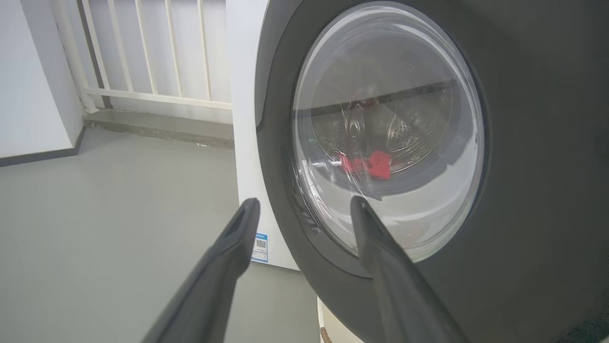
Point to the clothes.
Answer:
(370, 165)

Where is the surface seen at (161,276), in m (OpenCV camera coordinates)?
(-0.389, 0.291, 0.620)

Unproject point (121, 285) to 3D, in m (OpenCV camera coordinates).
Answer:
(-0.481, 0.304, 0.592)

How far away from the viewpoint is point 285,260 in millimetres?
638

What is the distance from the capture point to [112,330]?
494mm

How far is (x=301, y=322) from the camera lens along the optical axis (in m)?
0.54

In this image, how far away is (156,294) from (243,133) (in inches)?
18.67

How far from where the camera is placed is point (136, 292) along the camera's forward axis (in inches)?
22.74

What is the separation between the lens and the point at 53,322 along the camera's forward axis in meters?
0.49

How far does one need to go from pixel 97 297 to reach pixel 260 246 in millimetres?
422

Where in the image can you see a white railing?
(142, 48)

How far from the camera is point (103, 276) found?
0.61 meters

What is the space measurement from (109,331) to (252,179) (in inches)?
18.24

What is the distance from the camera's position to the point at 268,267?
665mm

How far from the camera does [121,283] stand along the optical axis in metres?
0.59

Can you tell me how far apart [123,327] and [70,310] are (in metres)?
0.16
